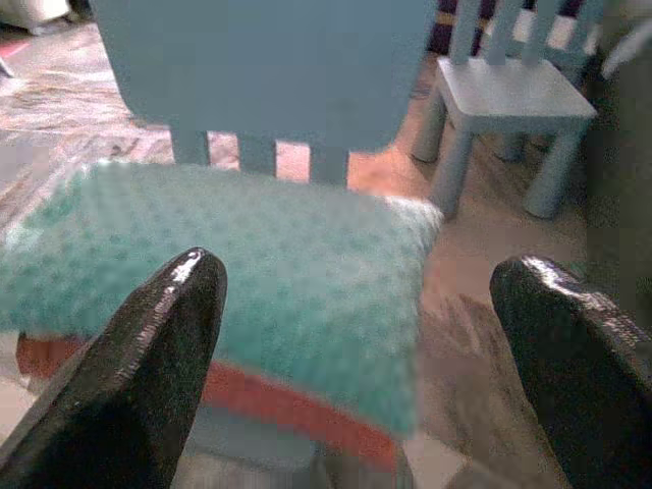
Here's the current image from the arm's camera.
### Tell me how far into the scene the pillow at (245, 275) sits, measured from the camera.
About 13.5 inches.

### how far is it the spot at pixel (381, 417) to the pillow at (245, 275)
About 6.1 inches.

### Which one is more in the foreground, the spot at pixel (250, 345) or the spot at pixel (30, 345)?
The spot at pixel (250, 345).

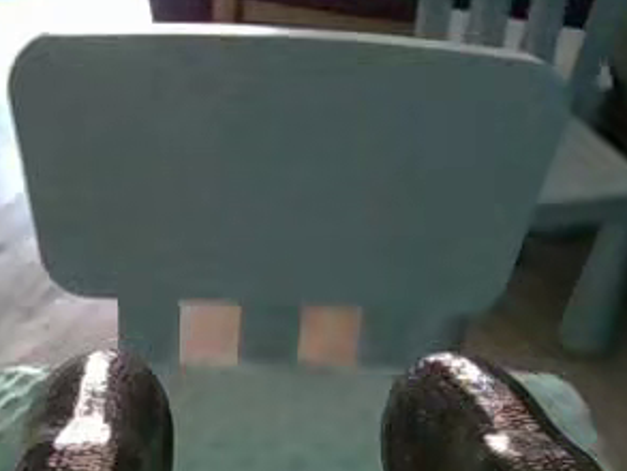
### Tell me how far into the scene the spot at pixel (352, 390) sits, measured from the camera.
About 23.7 inches.

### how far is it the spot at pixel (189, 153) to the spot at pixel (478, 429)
About 21.7 inches.

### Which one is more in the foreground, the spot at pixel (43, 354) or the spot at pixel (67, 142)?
The spot at pixel (67, 142).

